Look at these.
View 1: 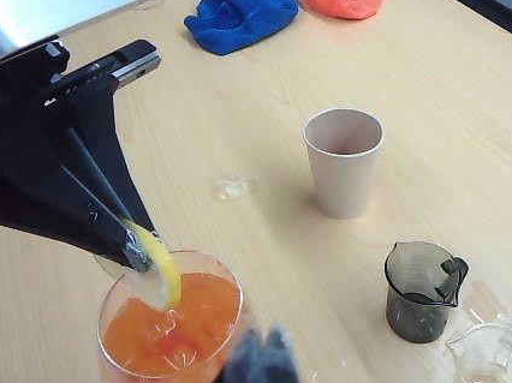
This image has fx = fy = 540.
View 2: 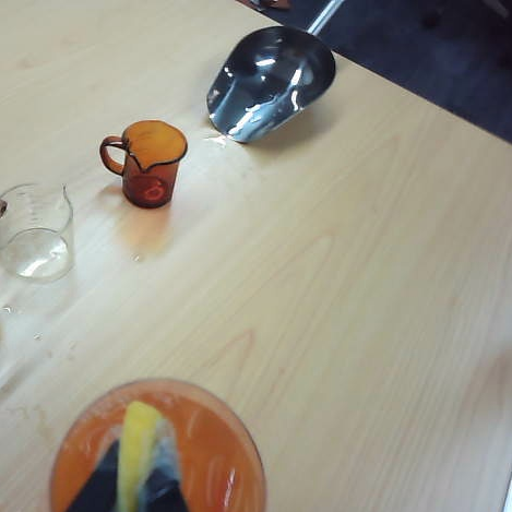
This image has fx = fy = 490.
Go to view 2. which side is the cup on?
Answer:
Left
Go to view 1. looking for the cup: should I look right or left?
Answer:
Right
